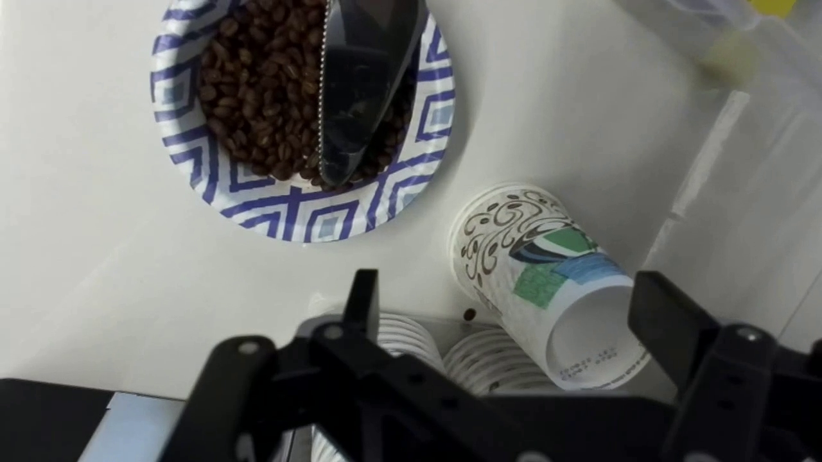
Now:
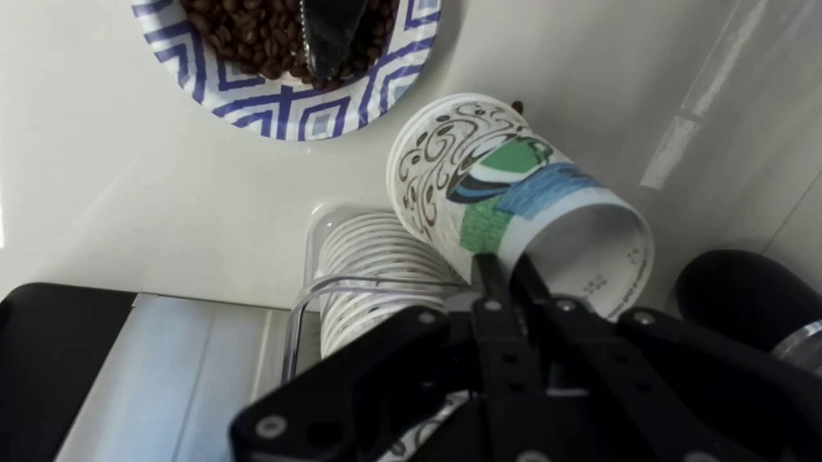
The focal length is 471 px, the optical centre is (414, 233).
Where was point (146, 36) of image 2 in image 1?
[164, 139]
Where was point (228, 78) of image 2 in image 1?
[240, 179]
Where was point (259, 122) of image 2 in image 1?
[267, 223]
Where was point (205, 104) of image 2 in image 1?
[214, 205]
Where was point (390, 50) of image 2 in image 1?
[401, 159]
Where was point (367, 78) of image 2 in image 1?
[376, 184]
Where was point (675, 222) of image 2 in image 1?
hidden
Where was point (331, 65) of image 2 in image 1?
[343, 172]
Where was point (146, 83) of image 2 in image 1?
[155, 179]
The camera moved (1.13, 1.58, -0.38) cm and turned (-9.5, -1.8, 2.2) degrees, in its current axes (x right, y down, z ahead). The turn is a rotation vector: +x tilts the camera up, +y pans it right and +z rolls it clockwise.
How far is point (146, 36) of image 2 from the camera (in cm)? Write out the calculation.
In image 1: (164, 139)
Lens distortion: small
With the camera's turn undone = (164, 139) rotated by (9.5, 1.8, -2.2) degrees = (167, 66)
Shift in y = 66 - 36 = 30 px
Pixels from centre = 66 - 233 = -167 px
Depth = (focal length * move down - pixels from centre * move ahead) / shift = (471 * 1.58 - (-167) * (-0.38)) / 30 = (744.18 - 63.46) / 30 = 680.72 / 30 = 22.7 cm
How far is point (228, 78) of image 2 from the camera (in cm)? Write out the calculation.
In image 1: (240, 179)
Lens distortion: small
With the camera's turn undone = (240, 179) rotated by (9.5, 1.8, -2.2) degrees = (248, 105)
Shift in y = 105 - 78 = 27 px
Pixels from centre = 105 - 233 = -128 px
Depth = (focal length * move down - pixels from centre * move ahead) / shift = (471 * 1.58 - (-128) * (-0.38)) / 27 = (744.18 - 48.64) / 27 = 695.54 / 27 = 25.8 cm
